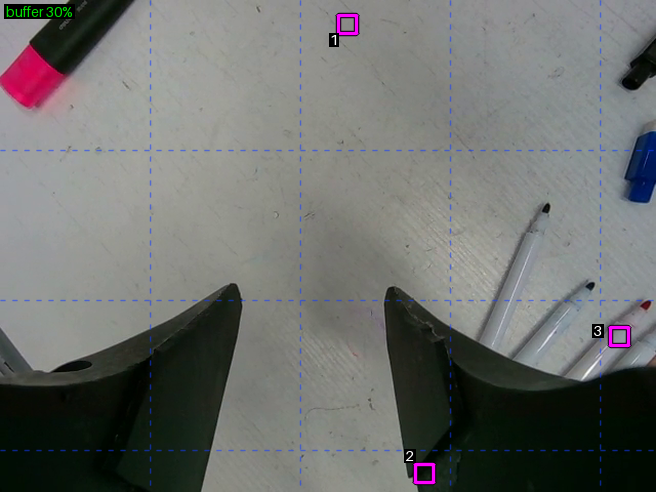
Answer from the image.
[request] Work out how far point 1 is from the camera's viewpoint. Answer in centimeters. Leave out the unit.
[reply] 22.7
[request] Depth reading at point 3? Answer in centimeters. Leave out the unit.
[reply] 20.3
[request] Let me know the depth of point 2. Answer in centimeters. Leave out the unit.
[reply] 9.2
